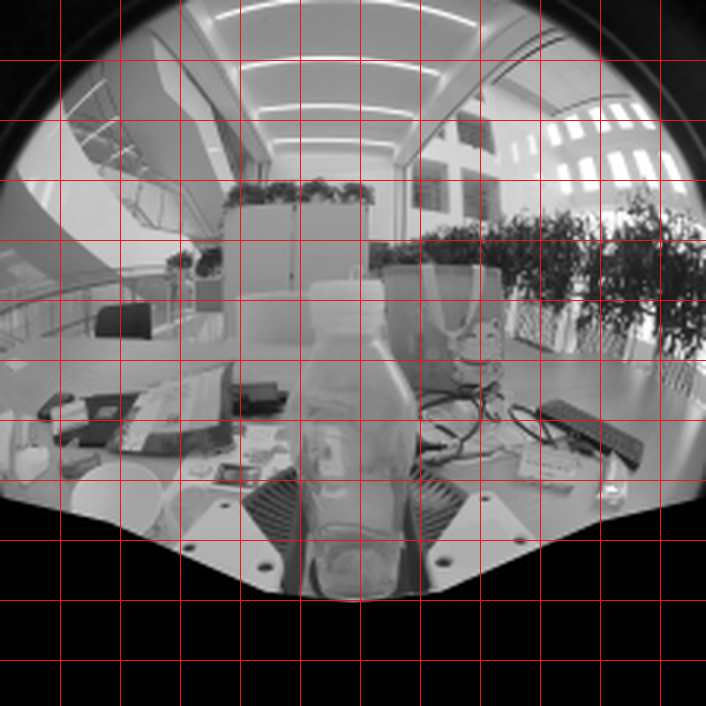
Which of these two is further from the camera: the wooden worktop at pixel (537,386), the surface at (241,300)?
The surface at (241,300) sits farther back.
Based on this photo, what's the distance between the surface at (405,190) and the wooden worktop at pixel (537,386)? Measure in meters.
Close to 7.43 metres.
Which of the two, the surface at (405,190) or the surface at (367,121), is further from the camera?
The surface at (405,190) lies farther out.
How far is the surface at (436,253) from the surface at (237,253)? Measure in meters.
Close to 3.14 metres.
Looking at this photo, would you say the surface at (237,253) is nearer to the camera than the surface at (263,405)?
no
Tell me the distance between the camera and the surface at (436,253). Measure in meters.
That's 4.25 metres.
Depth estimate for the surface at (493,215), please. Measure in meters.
About 5.49 metres from the camera.
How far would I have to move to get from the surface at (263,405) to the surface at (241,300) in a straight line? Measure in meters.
Estimated: 0.59 metres.
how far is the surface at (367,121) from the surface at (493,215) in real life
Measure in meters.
I'd say 3.92 metres.
